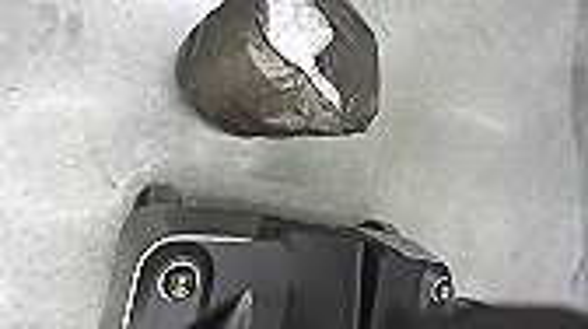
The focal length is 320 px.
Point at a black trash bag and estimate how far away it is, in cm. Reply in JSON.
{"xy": [253, 92], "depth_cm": 49.0}
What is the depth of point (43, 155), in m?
0.59
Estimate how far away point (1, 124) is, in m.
0.56
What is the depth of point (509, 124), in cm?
126.3
